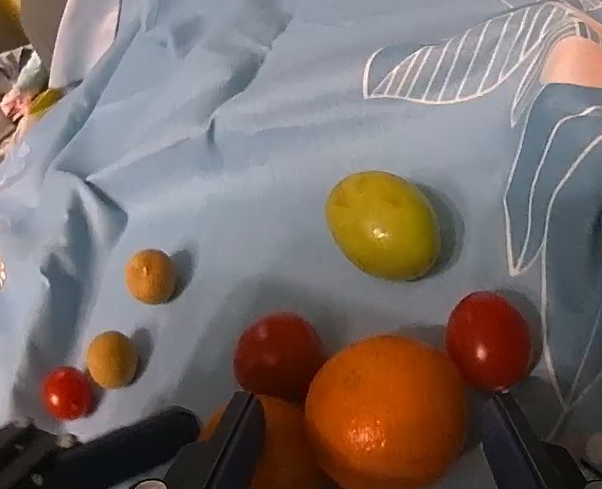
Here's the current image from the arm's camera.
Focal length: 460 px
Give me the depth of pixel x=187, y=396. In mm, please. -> 188 millimeters
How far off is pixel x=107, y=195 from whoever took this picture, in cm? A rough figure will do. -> 28 centimeters
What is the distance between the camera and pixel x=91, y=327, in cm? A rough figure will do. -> 25 centimeters
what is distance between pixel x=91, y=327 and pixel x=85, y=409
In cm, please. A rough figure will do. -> 5 centimeters
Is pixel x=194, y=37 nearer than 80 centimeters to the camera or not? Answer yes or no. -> yes
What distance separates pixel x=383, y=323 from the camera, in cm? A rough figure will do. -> 16 centimeters
